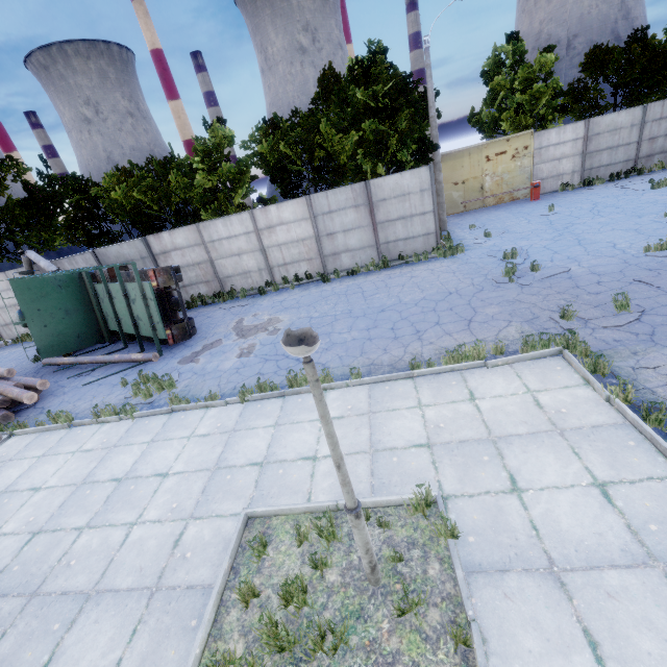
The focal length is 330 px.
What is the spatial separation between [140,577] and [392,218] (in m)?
14.7

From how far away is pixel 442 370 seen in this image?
7270 mm

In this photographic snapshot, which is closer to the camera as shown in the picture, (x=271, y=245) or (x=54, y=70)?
(x=271, y=245)

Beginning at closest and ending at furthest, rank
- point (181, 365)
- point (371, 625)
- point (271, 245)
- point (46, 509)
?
point (371, 625)
point (46, 509)
point (181, 365)
point (271, 245)

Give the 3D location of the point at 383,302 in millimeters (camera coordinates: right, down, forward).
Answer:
(1736, -1078, 11695)

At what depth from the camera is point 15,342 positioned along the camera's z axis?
18.9 m

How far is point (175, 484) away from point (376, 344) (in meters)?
5.64

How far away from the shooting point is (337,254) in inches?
640

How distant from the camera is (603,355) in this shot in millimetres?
5977

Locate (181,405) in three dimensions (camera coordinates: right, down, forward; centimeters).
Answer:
(-379, 181, 834)

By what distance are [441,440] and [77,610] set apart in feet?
18.8

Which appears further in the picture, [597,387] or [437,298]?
[437,298]

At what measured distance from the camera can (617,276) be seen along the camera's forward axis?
9406 millimetres

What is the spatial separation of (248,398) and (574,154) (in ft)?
81.7

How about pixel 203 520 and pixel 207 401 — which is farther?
pixel 207 401

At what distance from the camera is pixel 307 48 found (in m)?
72.2

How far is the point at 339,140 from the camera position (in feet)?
55.6

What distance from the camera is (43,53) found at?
247 ft

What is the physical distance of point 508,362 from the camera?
7.02 metres

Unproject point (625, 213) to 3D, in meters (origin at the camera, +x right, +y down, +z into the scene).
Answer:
(12.60, -5.19, 14.38)

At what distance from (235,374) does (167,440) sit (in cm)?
254

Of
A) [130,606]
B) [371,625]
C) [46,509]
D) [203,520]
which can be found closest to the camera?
[371,625]

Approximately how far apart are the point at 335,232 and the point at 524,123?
76.2ft
